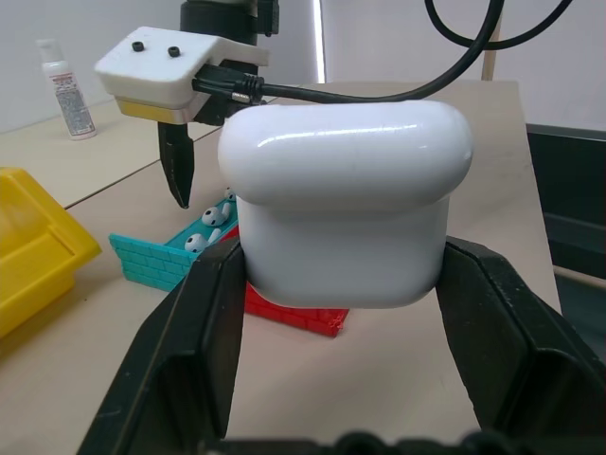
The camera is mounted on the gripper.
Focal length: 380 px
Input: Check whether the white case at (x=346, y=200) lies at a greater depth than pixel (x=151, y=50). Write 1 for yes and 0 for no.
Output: 0
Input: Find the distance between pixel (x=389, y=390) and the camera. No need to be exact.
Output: The depth is 6 inches.
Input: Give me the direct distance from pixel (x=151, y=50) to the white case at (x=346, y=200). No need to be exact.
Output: Around 6 inches.
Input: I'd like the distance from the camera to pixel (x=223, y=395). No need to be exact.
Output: Pixel (x=223, y=395) sits about 3 inches away.
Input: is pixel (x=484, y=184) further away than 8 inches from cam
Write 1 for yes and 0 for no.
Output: 1
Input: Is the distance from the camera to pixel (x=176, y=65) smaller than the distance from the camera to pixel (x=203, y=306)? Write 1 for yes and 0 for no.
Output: 0
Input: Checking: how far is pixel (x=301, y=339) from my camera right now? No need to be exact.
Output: I'd estimate 7 inches.
